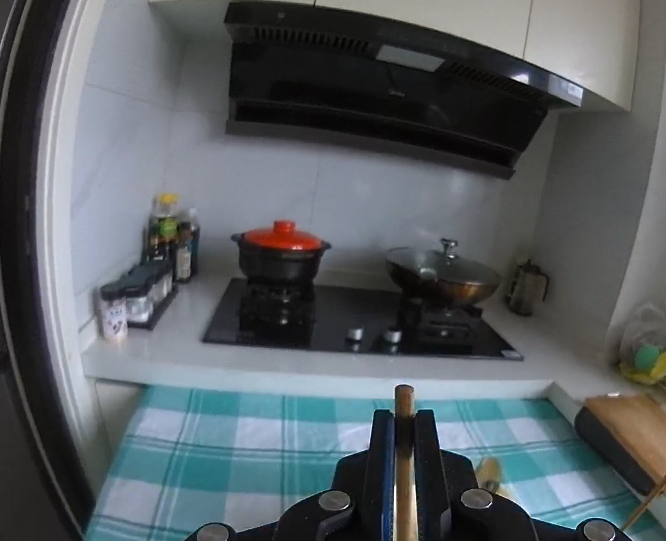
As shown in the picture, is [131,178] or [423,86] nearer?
[131,178]

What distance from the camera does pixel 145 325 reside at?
801 millimetres

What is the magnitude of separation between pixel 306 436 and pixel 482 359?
1.529 feet

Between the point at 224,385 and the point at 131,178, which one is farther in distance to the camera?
the point at 131,178

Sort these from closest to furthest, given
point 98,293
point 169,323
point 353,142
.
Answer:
point 98,293 < point 169,323 < point 353,142

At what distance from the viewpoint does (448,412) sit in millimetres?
721

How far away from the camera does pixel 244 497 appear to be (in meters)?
0.48

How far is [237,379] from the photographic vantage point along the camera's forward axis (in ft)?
2.32

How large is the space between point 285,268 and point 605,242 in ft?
2.85

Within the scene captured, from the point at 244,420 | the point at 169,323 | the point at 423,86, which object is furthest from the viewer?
the point at 423,86

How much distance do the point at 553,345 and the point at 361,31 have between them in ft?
3.16

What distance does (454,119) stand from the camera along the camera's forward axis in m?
1.03

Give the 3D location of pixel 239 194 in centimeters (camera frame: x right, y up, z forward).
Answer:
(-29.2, 23.8, 118.9)

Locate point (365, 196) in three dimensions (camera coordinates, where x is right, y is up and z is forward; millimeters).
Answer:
(98, 233, 1229)

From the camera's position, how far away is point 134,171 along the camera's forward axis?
0.89m

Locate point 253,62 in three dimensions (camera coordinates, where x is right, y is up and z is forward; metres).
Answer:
(-0.221, 0.537, 0.908)

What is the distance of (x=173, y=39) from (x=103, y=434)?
1001 mm

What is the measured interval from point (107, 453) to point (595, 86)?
1.51 meters

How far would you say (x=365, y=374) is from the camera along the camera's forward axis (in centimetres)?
74.6

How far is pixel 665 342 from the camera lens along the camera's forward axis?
0.73 m

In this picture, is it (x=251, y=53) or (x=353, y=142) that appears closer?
(x=251, y=53)

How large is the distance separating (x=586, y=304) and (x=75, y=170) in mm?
1289

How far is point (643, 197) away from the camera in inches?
30.80
